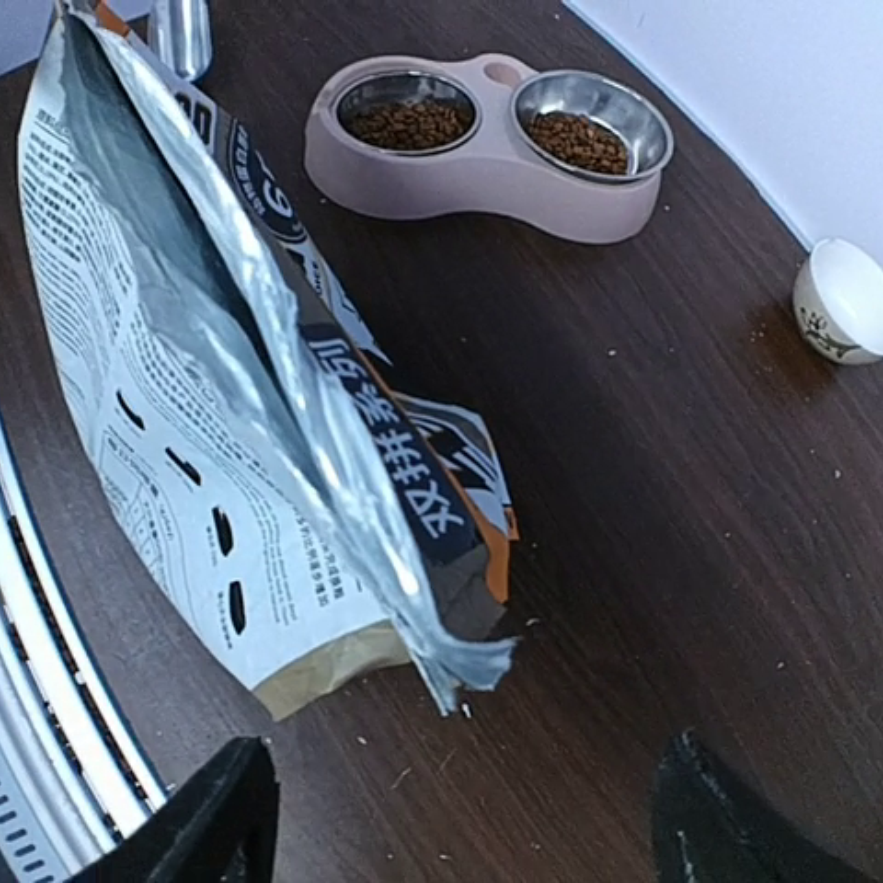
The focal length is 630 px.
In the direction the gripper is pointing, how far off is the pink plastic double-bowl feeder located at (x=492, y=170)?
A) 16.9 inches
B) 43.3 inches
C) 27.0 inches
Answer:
A
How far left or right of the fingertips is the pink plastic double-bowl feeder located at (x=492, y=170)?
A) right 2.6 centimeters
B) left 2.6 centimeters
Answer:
A
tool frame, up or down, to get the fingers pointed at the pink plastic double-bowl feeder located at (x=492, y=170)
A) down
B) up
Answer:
B
